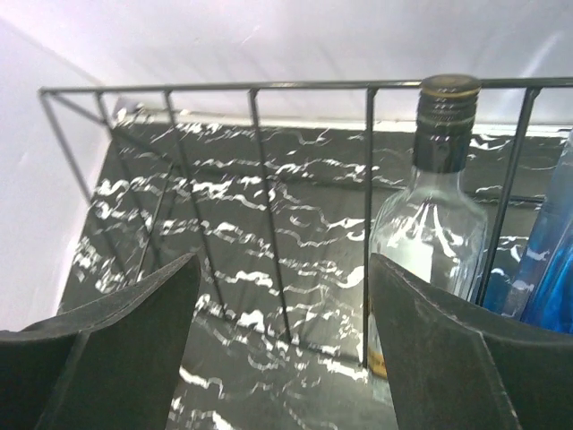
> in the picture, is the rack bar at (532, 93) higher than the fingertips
yes
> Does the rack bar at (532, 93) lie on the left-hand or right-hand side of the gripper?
right
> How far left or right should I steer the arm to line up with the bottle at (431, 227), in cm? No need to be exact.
right 8
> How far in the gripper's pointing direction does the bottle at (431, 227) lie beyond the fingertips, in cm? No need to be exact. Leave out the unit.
4
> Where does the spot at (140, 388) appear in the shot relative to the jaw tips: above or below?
below
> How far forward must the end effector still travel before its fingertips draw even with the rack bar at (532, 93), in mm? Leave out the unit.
82
